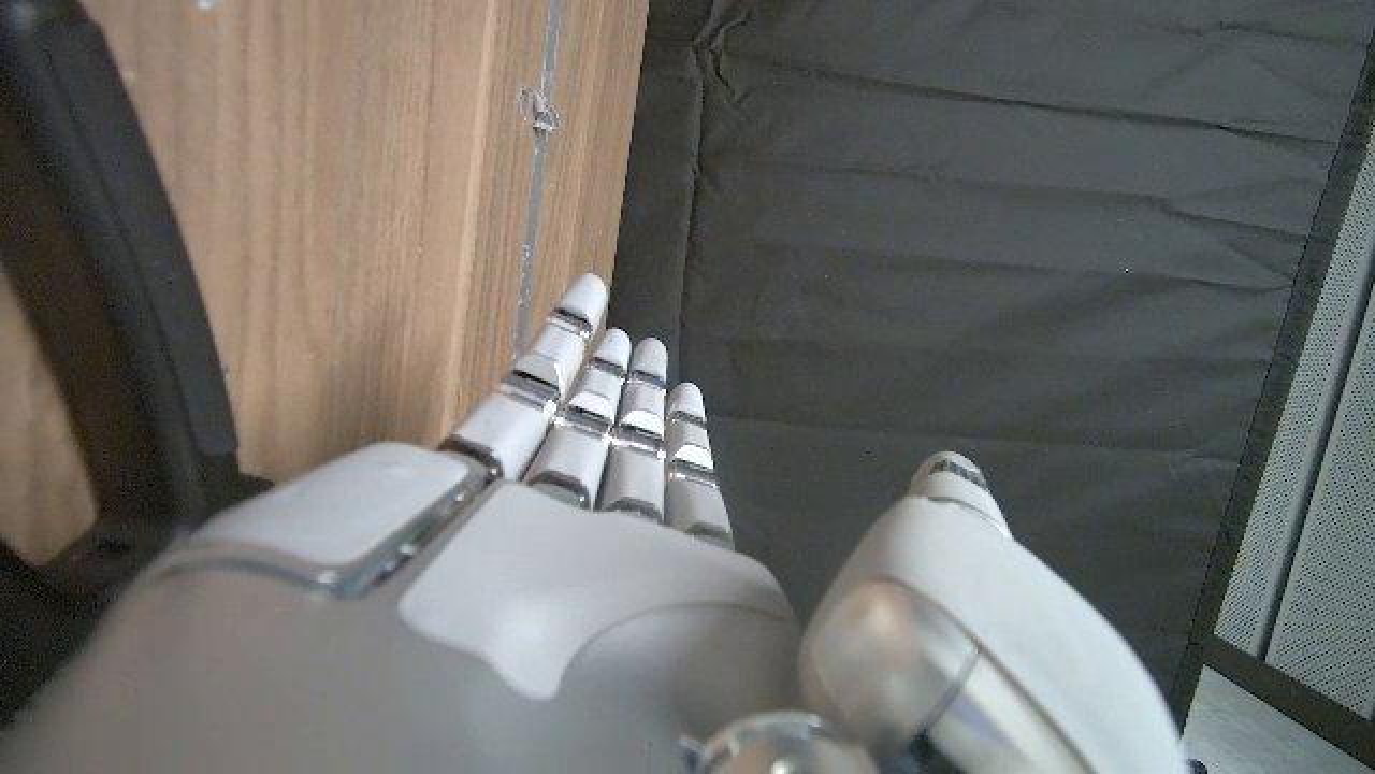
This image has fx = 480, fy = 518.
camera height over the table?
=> 13 cm
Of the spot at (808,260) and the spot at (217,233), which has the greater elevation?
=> The spot at (808,260)
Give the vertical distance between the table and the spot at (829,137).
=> 23 cm
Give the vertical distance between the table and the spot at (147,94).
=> 0 cm
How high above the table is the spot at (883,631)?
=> 16 cm
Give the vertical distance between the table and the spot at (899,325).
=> 36 cm
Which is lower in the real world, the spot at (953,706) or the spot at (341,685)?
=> The spot at (341,685)
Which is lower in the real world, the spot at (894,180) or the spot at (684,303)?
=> The spot at (684,303)
